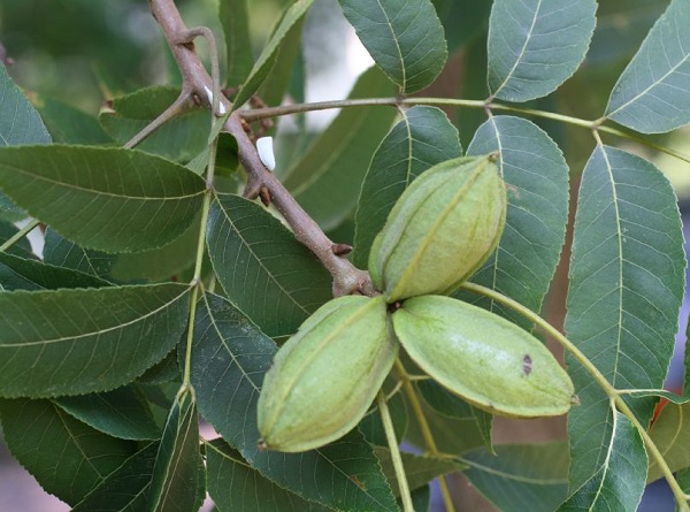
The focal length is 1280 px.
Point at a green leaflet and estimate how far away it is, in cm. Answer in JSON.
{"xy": [621, 295], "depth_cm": 34.3}
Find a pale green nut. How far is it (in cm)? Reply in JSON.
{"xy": [484, 358], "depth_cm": 28.6}
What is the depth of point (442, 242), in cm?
29.4
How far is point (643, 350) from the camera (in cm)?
34.1
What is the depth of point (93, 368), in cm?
31.4
